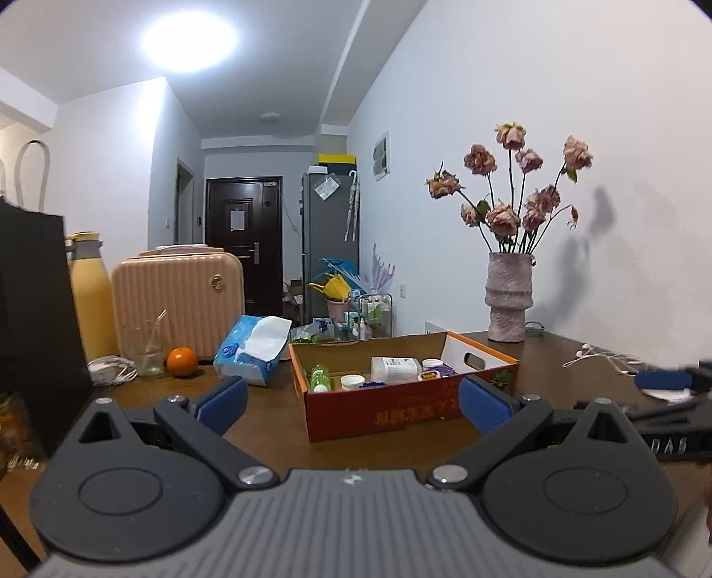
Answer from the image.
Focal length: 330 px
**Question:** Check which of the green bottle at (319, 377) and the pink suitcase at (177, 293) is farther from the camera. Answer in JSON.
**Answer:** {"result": "pink suitcase"}

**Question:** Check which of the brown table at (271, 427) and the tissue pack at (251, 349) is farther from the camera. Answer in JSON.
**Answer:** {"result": "tissue pack"}

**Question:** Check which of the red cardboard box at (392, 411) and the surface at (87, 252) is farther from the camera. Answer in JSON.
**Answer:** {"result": "surface at (87, 252)"}

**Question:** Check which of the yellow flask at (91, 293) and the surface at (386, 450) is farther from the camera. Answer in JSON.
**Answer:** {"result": "yellow flask at (91, 293)"}

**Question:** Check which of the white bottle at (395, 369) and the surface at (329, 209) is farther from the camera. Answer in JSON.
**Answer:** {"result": "surface at (329, 209)"}

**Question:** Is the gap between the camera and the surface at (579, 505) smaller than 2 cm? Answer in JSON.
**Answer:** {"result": false}

